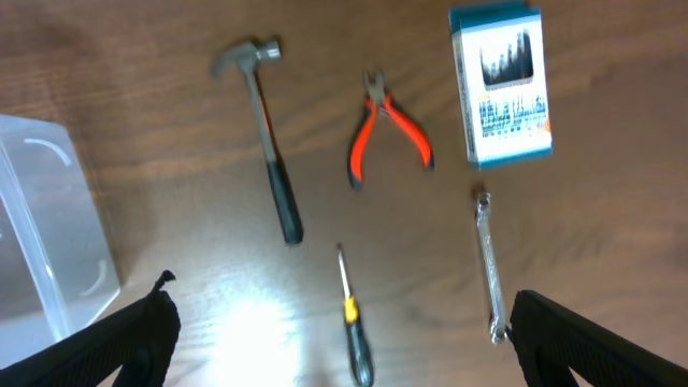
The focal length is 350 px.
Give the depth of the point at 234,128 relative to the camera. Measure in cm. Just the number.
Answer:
32
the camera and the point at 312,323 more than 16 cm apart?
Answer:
Yes.
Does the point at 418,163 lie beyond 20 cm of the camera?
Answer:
Yes.
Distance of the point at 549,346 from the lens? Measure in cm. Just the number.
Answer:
8
